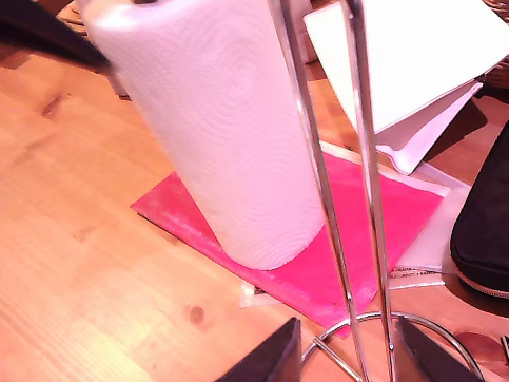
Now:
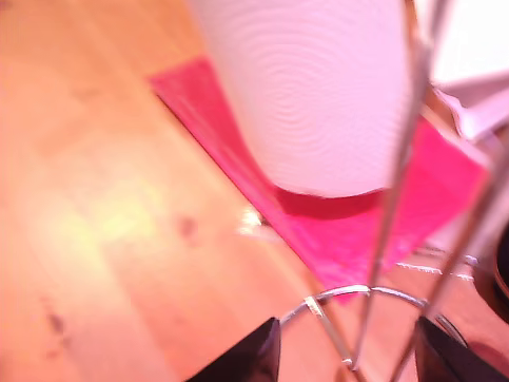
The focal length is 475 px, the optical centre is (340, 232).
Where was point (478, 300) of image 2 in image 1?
[453, 298]
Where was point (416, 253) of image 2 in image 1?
[392, 277]
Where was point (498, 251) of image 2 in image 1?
[451, 252]
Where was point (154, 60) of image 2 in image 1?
[132, 189]
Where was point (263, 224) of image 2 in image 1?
[259, 293]
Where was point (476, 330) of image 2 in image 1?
[459, 324]
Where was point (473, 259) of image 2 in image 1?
[439, 267]
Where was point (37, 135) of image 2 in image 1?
[50, 279]
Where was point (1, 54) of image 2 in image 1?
[0, 222]
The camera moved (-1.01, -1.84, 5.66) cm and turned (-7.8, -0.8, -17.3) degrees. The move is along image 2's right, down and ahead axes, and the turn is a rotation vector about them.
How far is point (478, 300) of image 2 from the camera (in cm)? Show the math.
Match in image 1: (453, 298)
Lens distortion: small
Corrected for the turn = (453, 298) rotated by (7.8, 0.8, 17.3) degrees = (443, 265)
Parallax in x = 443 - 478 = -35 px
Pixels from centre = 443 - 340 = 103 px
Depth = (focal length * move right - pixels from centre * move ahead) / parallax = (475 * (-1.01) - 103 * 5.66) / (-35) = (-479.75 - 582.98) / (-35) = -1062.73 / (-35) = 30.4 cm
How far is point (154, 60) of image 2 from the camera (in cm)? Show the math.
Match in image 1: (132, 189)
Lens distortion: small
Corrected for the turn = (132, 189) rotated by (7.8, 0.8, 17.3) degrees = (166, 63)
Parallax in x = 166 - 154 = 12 px
Pixels from centre = 166 - 340 = -174 px
Depth = (focal length * move right - pixels from centre * move ahead) / parallax = (475 * (-1.01) - (-174) * 5.66) / 12 = (-479.75 - (-984.84)) / 12 = 505.09 / 12 = 42.1 cm
